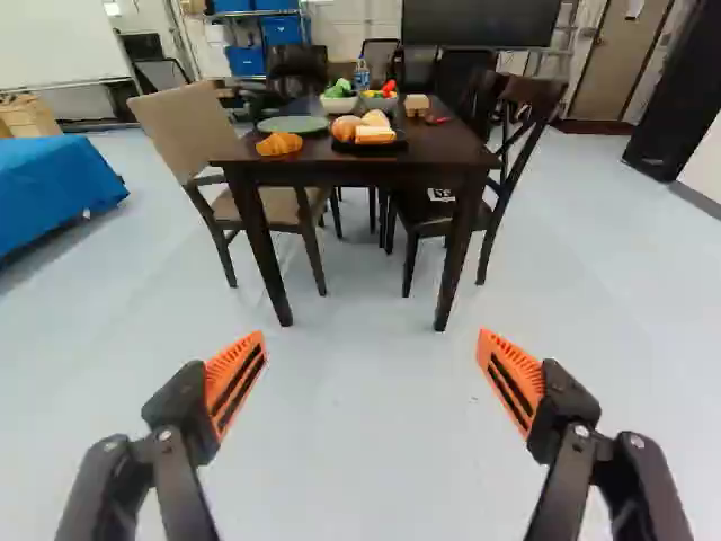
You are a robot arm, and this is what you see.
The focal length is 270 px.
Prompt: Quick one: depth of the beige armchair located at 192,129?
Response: 39.8 in

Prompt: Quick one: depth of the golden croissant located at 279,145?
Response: 29.0 in

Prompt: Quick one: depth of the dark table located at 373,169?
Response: 28.8 in

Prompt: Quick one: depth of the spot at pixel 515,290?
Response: 53.8 in

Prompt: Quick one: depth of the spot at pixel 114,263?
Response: 62.4 in

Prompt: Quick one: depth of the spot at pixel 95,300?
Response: 53.3 in

